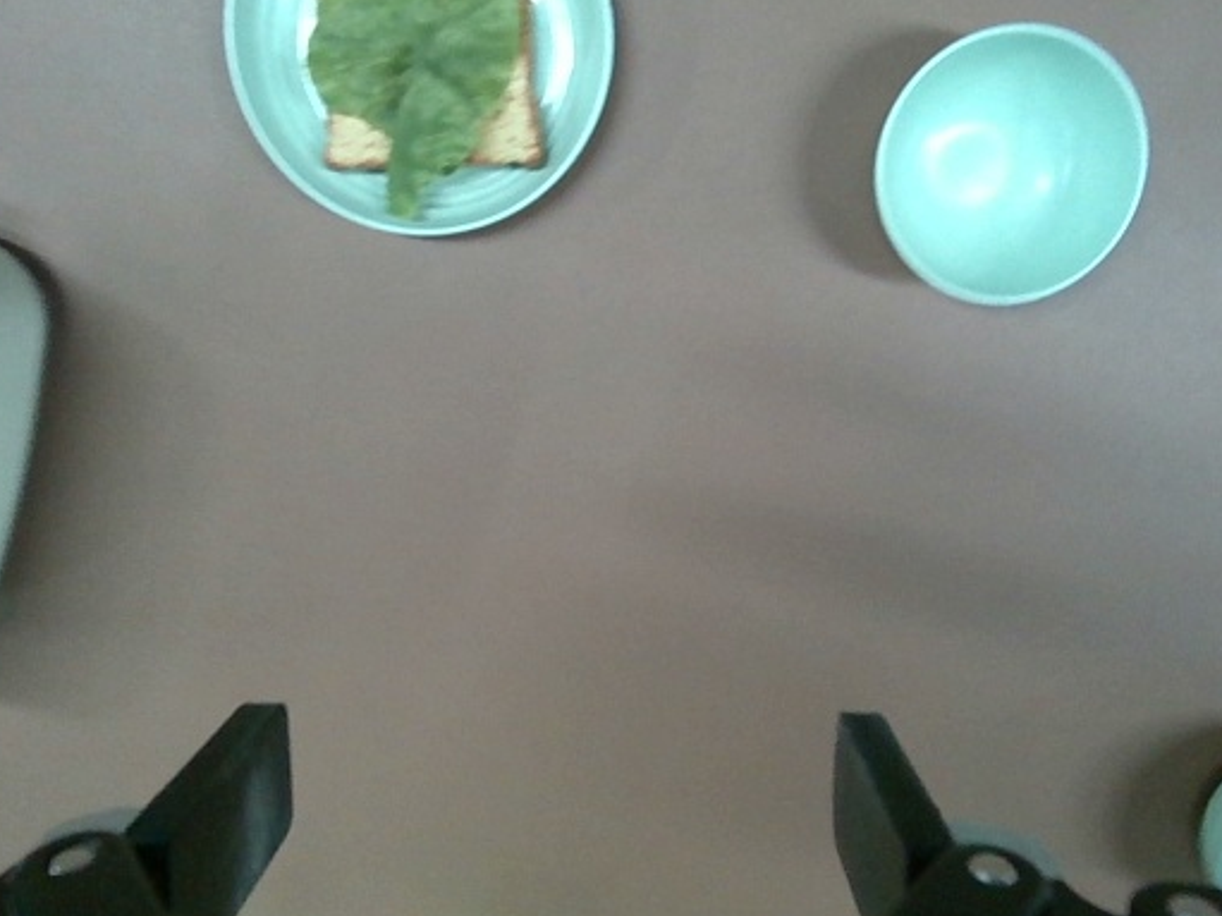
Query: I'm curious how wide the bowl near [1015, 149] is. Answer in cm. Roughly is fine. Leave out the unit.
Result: 14
